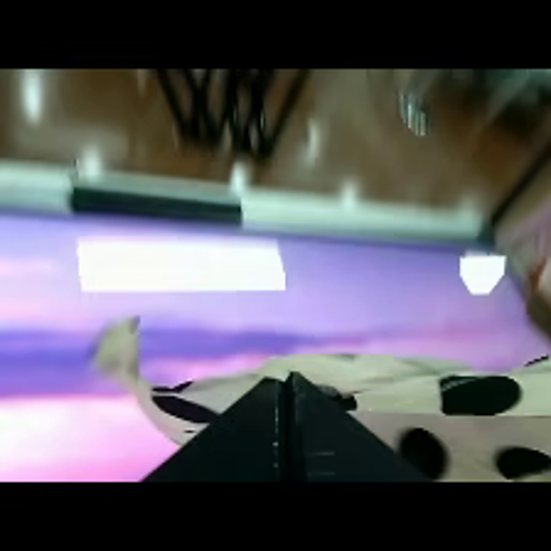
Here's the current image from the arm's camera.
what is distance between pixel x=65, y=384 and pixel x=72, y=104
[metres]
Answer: 1.727 metres
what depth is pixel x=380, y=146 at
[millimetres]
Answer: 2907 millimetres
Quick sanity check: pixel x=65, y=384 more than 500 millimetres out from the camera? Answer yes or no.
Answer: Yes
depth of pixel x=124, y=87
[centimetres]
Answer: 238.6 centimetres
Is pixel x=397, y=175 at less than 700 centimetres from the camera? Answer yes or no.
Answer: Yes
